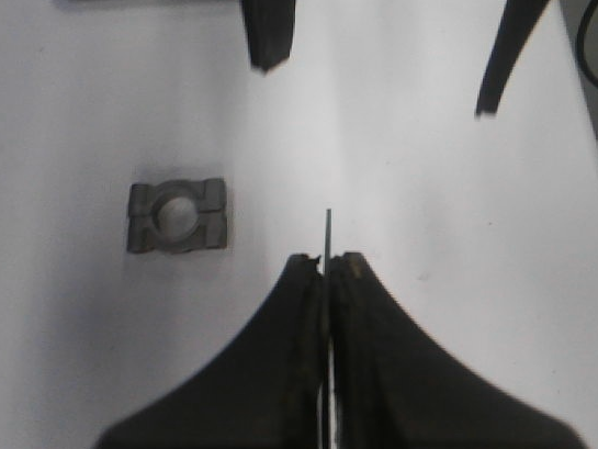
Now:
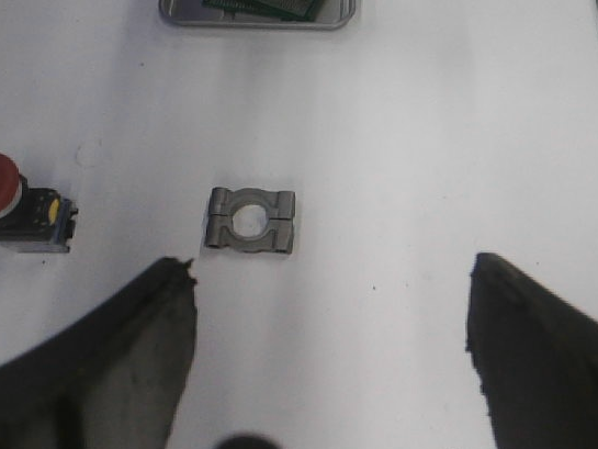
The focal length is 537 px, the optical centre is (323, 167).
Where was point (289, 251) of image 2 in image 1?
[223, 246]
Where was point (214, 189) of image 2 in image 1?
[133, 186]
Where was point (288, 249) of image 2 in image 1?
[221, 244]
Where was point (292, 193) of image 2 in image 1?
[220, 180]
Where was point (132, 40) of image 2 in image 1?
[24, 24]
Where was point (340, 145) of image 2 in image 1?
[271, 118]
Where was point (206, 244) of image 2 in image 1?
[129, 250]
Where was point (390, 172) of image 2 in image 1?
[329, 142]
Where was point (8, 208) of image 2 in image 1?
out of view
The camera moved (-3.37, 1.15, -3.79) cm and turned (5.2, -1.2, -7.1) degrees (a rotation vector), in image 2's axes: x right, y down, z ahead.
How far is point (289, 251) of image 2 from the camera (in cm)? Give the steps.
In image 1: (223, 246)
Lens distortion: small
Without the rotation = (223, 246) rotated by (-5.2, 1.2, 7.1) degrees = (221, 284)
Parallax in x = 221 − 289 = -68 px
Pixels from centre = 221 − 323 = -102 px
Depth = (focal length × move right − pixels from centre × move ahead) ÷ parallax = (537 × (-3.37) − (-102) × (-3.79)) ÷ (-68) = (-1809.69 − 386.58) ÷ (-68) = -2196.27 ÷ (-68) = 32.3 cm
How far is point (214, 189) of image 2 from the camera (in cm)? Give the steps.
In image 1: (133, 186)
Lens distortion: small
Without the rotation = (133, 186) rotated by (-5.2, 1.2, 7.1) degrees = (141, 212)
Parallax in x = 141 − 214 = -73 px
Pixels from centre = 141 − 323 = -182 px
Depth = (focal length × move right − pixels from centre × move ahead) ÷ parallax = (537 × (-3.37) − (-182) × (-3.79)) ÷ (-73) = (-1809.69 − 689.78) ÷ (-73) = -2499.47 ÷ (-73) = 34.2 cm
